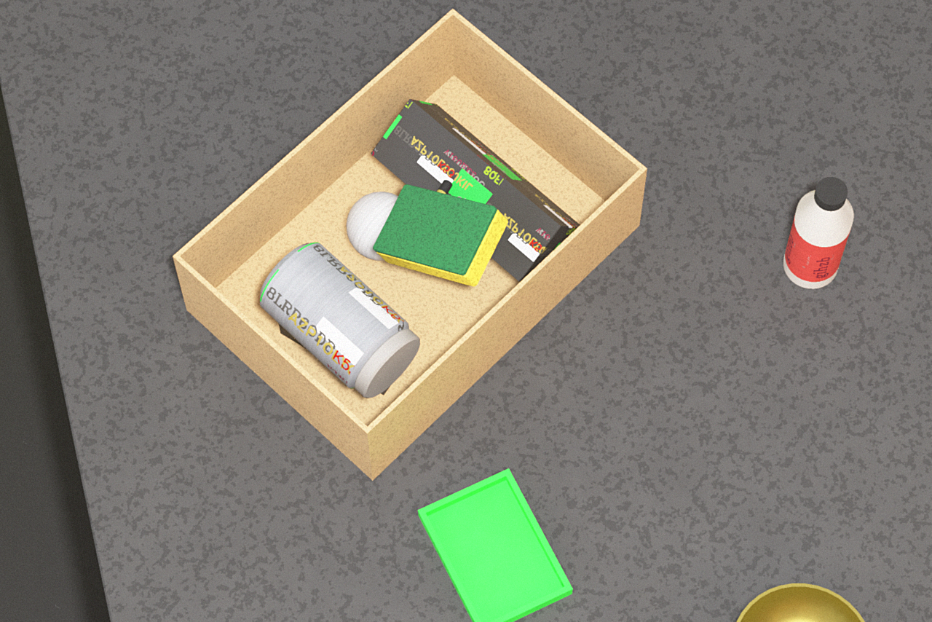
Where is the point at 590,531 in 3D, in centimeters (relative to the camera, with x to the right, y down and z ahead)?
(11.8, 20.9, 226.1)

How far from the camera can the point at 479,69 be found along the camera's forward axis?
241.0cm

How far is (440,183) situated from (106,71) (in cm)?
39.5

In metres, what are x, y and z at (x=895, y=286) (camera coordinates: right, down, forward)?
(0.427, -0.024, 2.368)

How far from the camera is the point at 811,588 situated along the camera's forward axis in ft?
7.204

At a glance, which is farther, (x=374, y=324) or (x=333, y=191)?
(x=333, y=191)

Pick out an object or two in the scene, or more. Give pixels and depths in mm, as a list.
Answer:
- tray (494,550): 2250 mm
- box (475,176): 2324 mm

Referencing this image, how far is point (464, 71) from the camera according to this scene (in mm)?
2443

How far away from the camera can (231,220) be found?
2.286 meters

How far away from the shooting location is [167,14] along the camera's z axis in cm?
250.5

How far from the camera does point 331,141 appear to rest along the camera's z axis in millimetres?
2344

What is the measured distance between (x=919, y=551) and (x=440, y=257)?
531 mm

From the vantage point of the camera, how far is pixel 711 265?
2379 millimetres

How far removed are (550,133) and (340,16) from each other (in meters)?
0.278

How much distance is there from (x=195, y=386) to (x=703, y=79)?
615mm

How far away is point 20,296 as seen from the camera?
3119 mm
